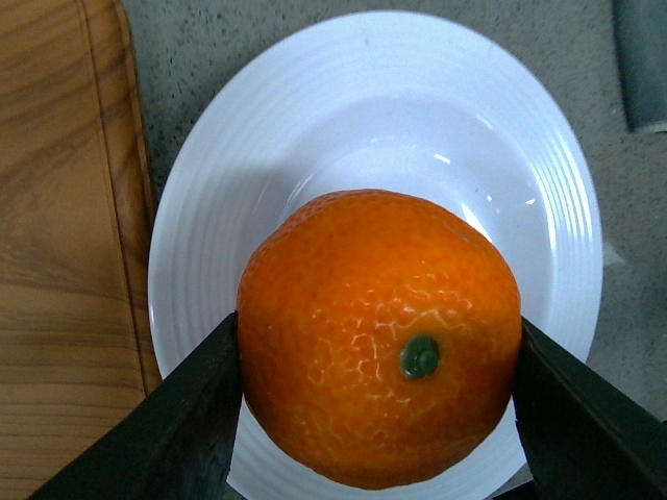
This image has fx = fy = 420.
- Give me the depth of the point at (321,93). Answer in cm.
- 16.1 centimeters
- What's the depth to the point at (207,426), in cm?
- 7.3 centimeters
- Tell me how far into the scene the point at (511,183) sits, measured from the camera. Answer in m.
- 0.212 meters
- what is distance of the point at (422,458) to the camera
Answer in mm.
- 84 millimeters
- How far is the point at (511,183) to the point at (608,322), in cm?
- 14.9 centimeters
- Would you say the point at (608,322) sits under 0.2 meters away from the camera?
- Nope
